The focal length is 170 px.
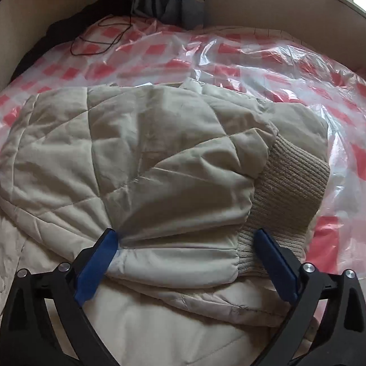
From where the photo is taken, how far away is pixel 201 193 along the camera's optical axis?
4.01 inches

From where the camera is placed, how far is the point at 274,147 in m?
0.101

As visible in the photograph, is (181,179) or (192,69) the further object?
(192,69)

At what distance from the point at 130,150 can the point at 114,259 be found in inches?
2.99

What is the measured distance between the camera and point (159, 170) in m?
0.107

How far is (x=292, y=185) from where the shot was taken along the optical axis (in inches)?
3.82

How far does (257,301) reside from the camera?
0.086 meters

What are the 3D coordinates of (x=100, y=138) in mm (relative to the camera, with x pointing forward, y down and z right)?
(132, -37, -70)

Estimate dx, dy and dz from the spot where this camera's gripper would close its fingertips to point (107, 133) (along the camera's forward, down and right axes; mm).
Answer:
(1, -79, -65)

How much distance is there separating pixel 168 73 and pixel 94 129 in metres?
0.263

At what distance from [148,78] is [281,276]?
1.249ft

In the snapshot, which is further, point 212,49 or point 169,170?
point 212,49

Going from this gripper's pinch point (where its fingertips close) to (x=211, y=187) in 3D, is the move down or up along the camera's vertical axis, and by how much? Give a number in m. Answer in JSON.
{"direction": "up", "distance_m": 0.035}

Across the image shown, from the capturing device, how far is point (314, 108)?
0.215 metres

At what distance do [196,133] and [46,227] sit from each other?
139 mm

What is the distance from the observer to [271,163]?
10.2 cm

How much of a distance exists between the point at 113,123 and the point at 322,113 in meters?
0.309

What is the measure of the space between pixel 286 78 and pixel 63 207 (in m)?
0.441

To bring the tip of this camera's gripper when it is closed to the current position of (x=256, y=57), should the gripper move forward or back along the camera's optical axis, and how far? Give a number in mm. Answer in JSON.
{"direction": "forward", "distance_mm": 179}

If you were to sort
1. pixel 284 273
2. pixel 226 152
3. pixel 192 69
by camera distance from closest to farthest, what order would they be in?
pixel 284 273 → pixel 226 152 → pixel 192 69

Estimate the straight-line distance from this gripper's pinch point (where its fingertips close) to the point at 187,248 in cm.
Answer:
2.7

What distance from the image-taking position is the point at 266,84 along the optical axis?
0.268 m

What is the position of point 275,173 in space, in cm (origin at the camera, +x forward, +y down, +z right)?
(10.1, -0.6, 5.9)

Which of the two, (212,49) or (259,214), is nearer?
(259,214)

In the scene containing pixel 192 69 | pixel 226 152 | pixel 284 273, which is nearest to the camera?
pixel 284 273

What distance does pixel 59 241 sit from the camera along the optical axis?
104 mm

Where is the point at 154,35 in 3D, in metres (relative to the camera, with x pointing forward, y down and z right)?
(0.393, -0.457, -0.090)
